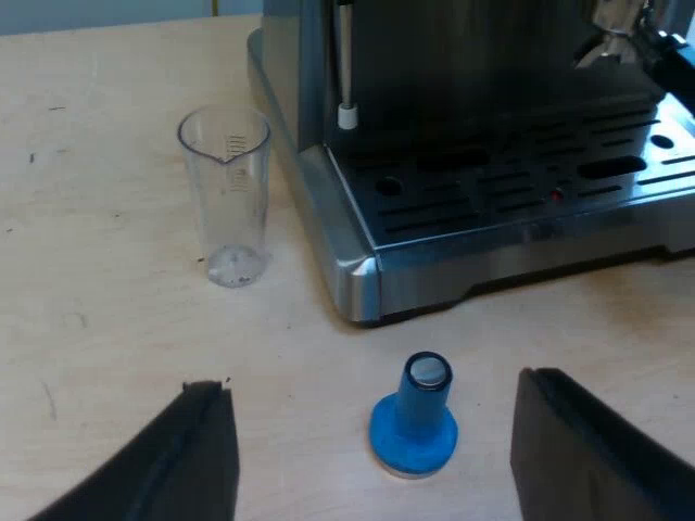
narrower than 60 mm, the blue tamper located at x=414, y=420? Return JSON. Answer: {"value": true}
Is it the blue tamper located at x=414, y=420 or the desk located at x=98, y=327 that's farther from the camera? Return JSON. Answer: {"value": "desk"}
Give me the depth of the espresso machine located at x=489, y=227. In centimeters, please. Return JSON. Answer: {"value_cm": 42.7}
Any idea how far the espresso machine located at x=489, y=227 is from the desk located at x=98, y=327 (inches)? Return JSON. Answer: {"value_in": 10.2}
